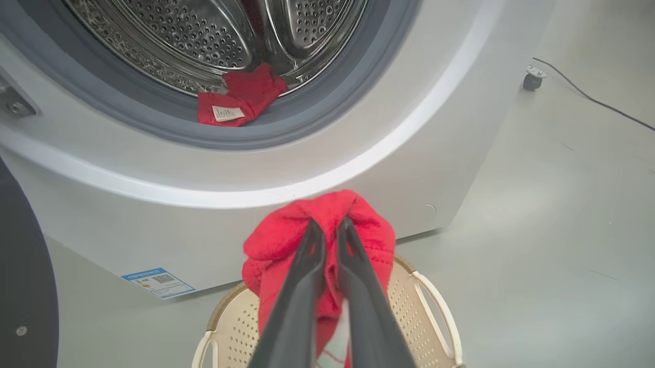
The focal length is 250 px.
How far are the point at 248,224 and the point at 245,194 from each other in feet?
0.175

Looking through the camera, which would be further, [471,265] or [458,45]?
[471,265]

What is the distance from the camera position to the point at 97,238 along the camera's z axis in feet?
1.036

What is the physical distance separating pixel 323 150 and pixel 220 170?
118 mm

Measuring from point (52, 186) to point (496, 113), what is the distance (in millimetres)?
486

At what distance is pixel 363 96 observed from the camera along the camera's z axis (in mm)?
248

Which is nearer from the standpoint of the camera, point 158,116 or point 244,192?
point 158,116

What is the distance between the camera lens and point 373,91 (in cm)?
24.5

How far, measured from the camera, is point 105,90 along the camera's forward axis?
0.196 meters

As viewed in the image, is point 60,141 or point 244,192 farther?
point 244,192

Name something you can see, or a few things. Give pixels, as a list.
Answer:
- washing machine door (23, 286)

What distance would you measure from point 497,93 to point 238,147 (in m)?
0.289

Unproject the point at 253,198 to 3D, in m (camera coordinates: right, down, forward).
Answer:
(-0.094, 0.003, 0.316)

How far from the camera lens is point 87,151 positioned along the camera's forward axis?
0.223 m

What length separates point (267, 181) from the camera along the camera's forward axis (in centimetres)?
30.2

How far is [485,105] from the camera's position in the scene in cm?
27.7

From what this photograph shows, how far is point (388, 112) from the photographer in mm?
259

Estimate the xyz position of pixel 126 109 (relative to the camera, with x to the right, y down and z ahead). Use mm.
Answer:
(-177, -77, 212)
